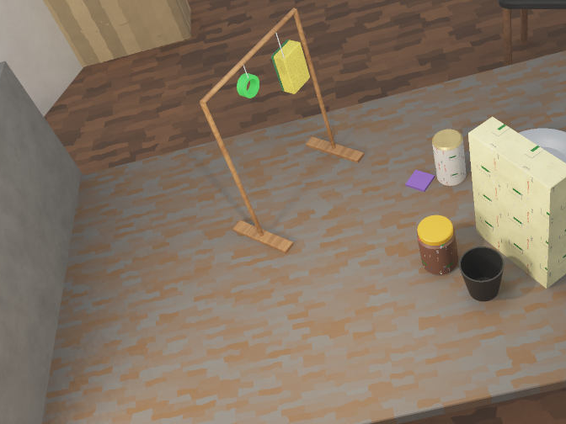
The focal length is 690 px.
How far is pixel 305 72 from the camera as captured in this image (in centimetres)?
153.3

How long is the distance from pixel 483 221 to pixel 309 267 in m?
0.385

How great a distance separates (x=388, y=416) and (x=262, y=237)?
0.523 metres

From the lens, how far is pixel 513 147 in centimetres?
119.6

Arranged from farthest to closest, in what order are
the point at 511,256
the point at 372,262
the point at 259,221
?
the point at 259,221
the point at 372,262
the point at 511,256

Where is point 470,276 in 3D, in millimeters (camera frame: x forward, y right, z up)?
(1367, 374, -129)

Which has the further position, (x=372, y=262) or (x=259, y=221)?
(x=259, y=221)

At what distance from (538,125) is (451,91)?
10.08 inches

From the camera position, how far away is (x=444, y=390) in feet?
4.100

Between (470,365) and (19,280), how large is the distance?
93.6cm

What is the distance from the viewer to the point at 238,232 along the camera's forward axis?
1.633m

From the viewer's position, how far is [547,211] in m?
1.166

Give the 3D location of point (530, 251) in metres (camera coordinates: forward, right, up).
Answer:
(1.301, 0.471, -0.076)

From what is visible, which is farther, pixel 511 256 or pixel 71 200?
pixel 71 200

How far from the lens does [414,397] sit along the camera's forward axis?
1257 millimetres

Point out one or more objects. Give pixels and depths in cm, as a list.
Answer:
- can (449, 157): 149.1 cm
- jar (437, 245): 134.0 cm
- tile (419, 180): 159.0 cm

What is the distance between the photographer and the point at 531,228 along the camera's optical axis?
4.082ft

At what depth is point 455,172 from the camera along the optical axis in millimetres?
1526
